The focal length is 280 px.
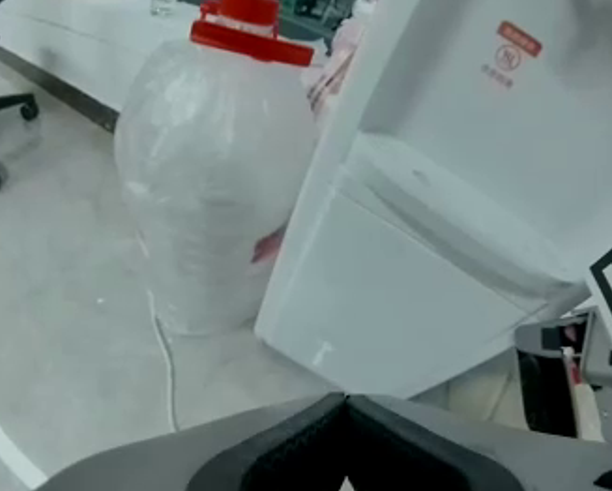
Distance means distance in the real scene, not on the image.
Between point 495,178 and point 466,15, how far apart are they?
0.425 feet

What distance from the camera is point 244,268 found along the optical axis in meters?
0.416

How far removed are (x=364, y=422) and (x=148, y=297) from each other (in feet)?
1.796

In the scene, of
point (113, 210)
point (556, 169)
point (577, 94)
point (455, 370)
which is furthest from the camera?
point (113, 210)

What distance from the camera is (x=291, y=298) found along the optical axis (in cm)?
38.4

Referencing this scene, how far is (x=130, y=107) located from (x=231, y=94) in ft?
0.381

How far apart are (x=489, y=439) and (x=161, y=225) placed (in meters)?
0.338

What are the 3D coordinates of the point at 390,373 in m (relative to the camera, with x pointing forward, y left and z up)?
(0.387, -0.124, -0.194)

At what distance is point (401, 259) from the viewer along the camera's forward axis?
0.858ft

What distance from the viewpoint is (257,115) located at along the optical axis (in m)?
0.269

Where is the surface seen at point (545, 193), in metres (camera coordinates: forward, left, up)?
(0.185, -0.198, 0.045)

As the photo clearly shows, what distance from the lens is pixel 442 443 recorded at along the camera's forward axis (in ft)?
0.190

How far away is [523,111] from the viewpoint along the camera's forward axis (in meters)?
0.165

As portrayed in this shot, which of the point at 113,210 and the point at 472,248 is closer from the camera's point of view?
the point at 472,248

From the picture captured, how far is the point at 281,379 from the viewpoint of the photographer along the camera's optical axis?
19.36 inches

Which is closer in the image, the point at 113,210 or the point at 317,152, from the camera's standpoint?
the point at 317,152

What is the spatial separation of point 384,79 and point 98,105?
0.980 m

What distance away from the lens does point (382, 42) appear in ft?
0.550

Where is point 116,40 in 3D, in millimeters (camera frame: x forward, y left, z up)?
(596, 515, 544)

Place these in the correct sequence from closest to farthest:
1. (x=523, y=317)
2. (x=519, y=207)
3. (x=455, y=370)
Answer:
1. (x=519, y=207)
2. (x=523, y=317)
3. (x=455, y=370)

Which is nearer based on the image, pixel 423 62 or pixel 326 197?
pixel 423 62

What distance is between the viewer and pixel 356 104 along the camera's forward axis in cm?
20.2

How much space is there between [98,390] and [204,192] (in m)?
0.399
